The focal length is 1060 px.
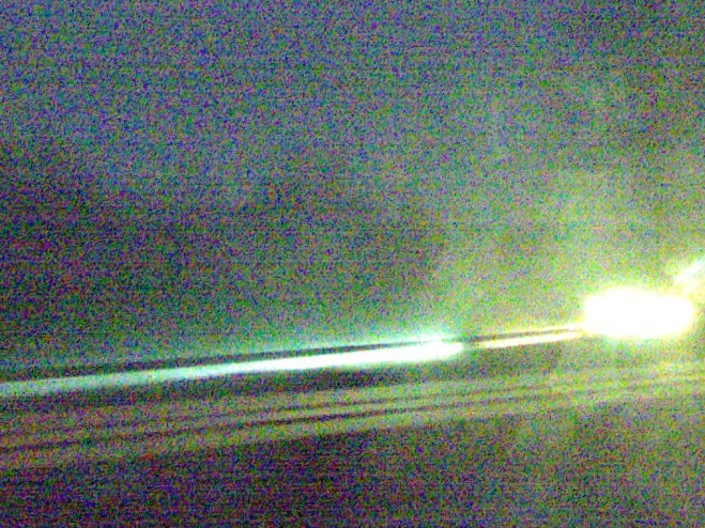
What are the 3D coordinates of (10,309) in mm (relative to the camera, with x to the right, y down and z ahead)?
(-18914, 2473, 61526)

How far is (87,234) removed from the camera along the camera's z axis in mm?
58139

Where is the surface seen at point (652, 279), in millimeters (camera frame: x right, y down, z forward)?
(12489, 635, 43103)

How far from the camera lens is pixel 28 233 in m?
59.3

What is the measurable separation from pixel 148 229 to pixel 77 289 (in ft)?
17.8

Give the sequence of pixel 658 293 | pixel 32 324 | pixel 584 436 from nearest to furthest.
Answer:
1. pixel 584 436
2. pixel 658 293
3. pixel 32 324

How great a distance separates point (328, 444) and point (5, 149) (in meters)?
50.6

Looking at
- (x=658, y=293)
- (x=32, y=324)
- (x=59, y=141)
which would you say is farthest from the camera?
(x=32, y=324)

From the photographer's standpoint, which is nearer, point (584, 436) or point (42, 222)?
point (584, 436)

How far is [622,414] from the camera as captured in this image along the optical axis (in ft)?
32.2

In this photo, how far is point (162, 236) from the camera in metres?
64.7

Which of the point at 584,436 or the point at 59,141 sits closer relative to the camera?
the point at 584,436

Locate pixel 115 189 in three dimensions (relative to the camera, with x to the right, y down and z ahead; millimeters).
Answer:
(-13399, -4042, 62323)

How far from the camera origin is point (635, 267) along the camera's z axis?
3821 cm

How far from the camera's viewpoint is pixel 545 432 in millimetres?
9966

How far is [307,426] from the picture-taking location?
270 inches

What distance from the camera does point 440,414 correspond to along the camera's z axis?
756cm

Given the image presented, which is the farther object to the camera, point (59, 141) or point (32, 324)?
point (32, 324)

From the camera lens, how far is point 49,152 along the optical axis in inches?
2359

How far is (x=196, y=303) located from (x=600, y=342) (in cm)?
3560

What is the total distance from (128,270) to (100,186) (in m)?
5.78

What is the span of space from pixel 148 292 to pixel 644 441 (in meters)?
56.1

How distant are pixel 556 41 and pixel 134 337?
60.3 m
